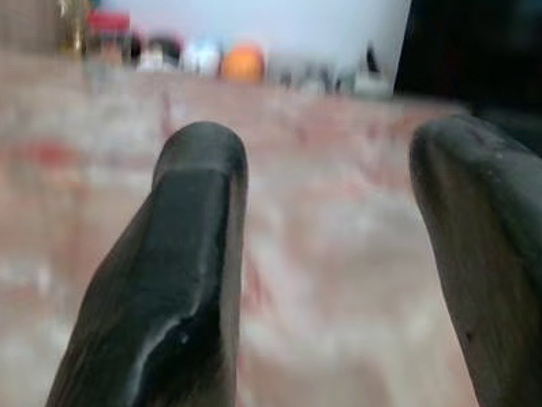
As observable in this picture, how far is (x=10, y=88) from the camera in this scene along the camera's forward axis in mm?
757

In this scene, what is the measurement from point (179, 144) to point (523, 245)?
0.053 m

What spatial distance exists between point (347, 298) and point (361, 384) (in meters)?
0.077

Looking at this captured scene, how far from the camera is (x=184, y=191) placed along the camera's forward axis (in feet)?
0.238

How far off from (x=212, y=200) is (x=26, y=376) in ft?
0.821

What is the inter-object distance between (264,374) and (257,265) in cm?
10.8

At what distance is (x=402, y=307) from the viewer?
36.8 centimetres

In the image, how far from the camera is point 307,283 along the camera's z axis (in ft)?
1.250

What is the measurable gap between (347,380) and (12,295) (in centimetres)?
20.3

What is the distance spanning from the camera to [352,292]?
0.377 m

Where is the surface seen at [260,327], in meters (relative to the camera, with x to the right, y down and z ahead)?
(-0.007, 0.073, 0.333)

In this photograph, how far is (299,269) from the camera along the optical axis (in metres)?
0.396

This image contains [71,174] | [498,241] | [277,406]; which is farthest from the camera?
[71,174]

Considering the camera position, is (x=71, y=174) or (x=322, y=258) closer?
(x=322, y=258)

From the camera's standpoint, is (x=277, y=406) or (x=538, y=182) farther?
(x=277, y=406)

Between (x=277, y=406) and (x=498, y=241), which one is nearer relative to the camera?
(x=498, y=241)

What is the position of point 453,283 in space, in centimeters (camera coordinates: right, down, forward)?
(2.9, 1.2, 8.9)

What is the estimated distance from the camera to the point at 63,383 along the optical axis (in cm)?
6.7

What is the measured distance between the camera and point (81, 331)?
67 mm

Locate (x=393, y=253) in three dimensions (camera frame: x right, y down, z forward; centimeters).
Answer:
(9.4, 3.8, 43.2)

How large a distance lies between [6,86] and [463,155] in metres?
0.802

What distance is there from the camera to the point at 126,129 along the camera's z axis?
0.622 metres

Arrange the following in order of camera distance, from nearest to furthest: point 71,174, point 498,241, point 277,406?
point 498,241 → point 277,406 → point 71,174
